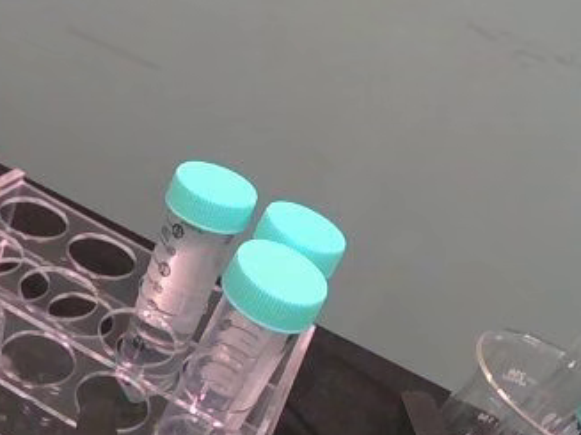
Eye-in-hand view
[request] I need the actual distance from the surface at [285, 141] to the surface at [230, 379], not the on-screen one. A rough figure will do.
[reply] 547 mm
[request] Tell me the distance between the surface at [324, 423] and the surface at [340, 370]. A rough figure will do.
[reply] 42 mm
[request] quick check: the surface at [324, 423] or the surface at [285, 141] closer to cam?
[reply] the surface at [324, 423]
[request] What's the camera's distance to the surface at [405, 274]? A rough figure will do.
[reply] 807 mm
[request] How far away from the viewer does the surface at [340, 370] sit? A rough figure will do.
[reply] 394 mm
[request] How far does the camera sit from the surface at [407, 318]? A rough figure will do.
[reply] 831 mm
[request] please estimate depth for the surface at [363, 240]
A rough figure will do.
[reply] 802 mm
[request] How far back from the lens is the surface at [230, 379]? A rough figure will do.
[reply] 246 mm
